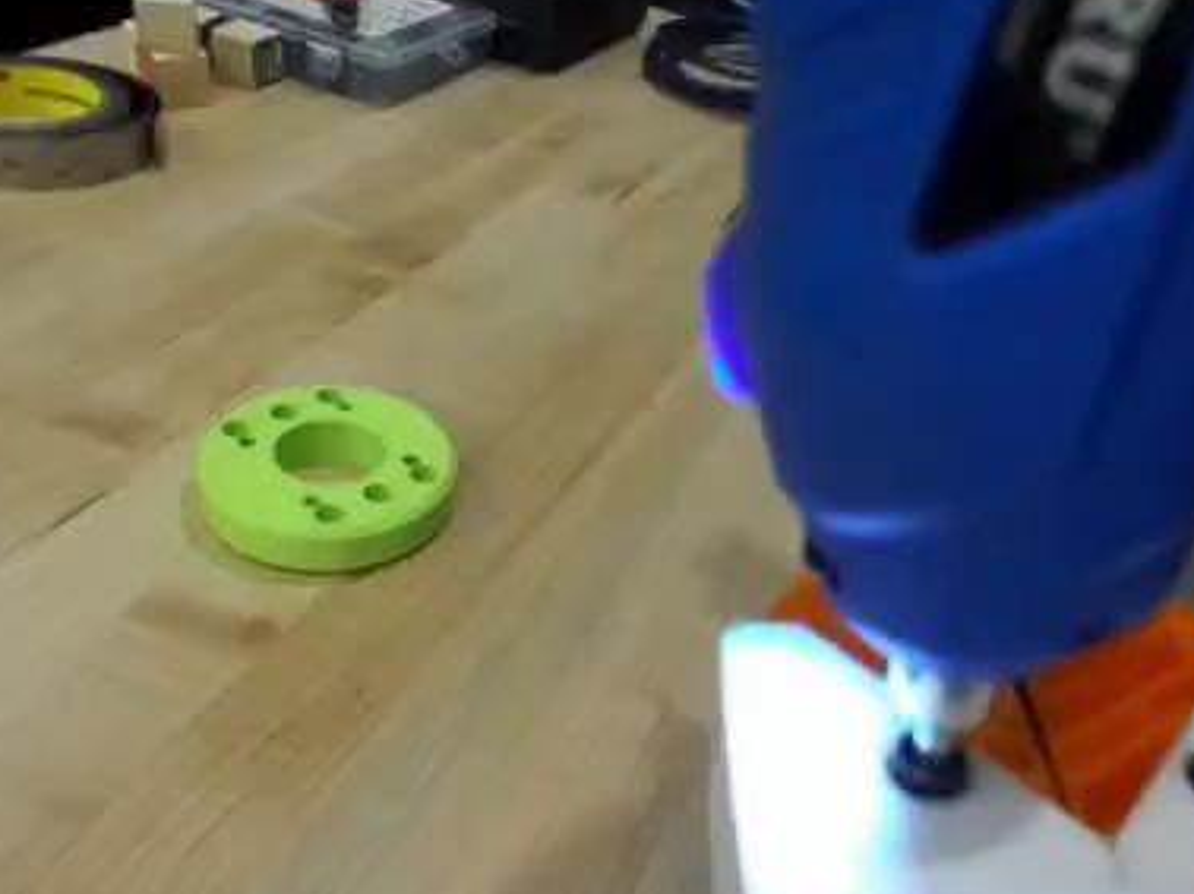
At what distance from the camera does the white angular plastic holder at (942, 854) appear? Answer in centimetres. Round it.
12 cm
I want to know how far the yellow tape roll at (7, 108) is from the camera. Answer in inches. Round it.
23 in
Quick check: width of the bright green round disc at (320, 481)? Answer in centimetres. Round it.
9 cm
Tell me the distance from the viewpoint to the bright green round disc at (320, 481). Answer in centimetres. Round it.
42 cm
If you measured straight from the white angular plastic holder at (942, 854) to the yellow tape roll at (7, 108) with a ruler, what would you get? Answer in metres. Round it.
0.63 m
